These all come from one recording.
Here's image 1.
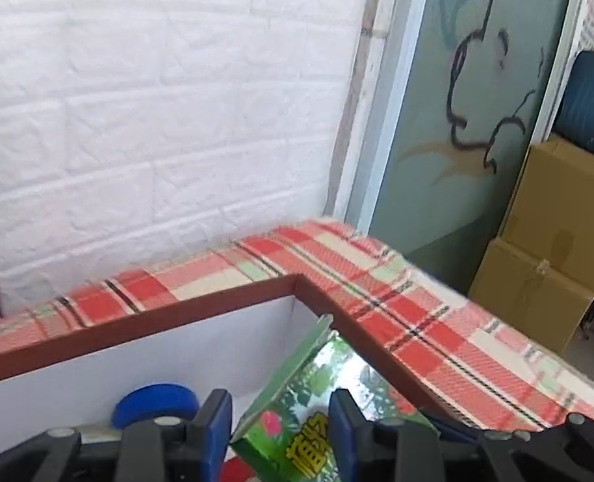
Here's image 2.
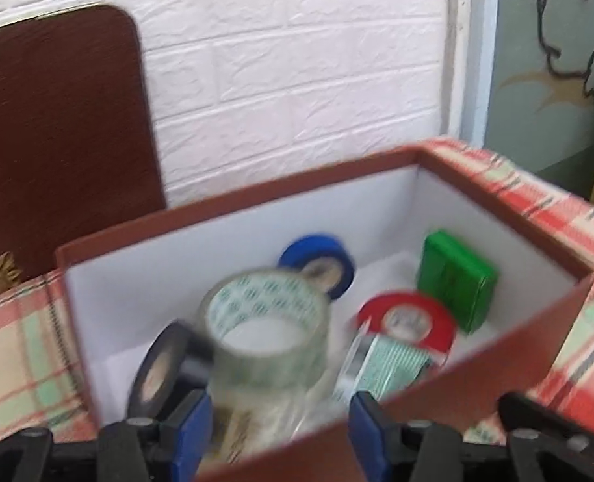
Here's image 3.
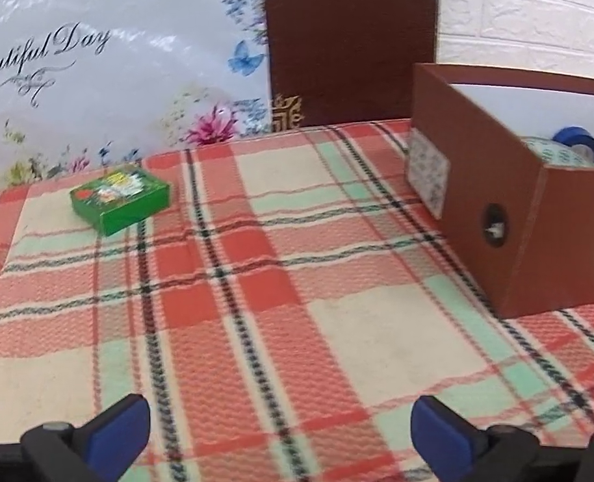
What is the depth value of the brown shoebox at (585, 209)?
~23.1 cm.

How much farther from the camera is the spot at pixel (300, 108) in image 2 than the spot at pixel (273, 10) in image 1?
9.4 cm.

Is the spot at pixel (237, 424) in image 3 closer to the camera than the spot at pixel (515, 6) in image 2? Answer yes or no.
Yes.

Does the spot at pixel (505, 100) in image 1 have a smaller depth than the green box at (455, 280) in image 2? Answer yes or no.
No.

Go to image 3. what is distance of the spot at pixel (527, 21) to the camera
~57.4 cm.

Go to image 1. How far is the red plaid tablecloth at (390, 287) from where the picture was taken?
~50.6 cm.

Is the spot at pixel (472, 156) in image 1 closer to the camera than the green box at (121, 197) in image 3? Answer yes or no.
No.

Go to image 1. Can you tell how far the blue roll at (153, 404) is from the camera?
~25.9 cm.

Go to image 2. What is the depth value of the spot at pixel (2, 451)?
~7.5 cm.

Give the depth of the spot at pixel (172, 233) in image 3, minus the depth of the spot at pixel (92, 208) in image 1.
-8.8 cm.

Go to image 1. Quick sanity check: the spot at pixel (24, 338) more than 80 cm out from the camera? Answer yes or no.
No.

